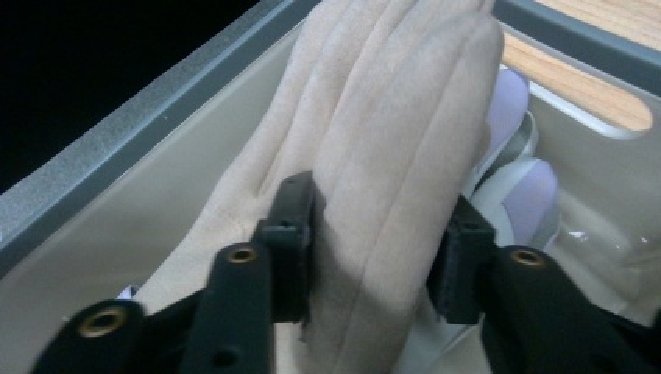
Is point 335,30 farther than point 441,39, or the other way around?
point 335,30

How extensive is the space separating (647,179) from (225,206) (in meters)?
0.16

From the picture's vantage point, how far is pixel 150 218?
0.18 metres

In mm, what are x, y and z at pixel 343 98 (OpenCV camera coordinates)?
(4, -26, 102)

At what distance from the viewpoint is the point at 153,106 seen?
6.24 inches

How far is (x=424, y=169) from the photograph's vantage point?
7.3 centimetres

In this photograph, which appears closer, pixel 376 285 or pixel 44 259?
pixel 376 285

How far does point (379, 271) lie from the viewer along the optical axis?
75 mm

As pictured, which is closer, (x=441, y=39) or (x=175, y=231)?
(x=441, y=39)

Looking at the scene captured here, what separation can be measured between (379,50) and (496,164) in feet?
0.21

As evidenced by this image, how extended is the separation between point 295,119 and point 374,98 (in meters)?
0.04

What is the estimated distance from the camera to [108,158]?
152 mm

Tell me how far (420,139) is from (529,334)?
41 millimetres

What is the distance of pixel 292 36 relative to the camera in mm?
163

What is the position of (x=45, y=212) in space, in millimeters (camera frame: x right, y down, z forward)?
(-127, 12, 151)

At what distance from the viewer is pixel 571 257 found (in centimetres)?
16.1

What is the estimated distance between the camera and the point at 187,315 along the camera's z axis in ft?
0.21
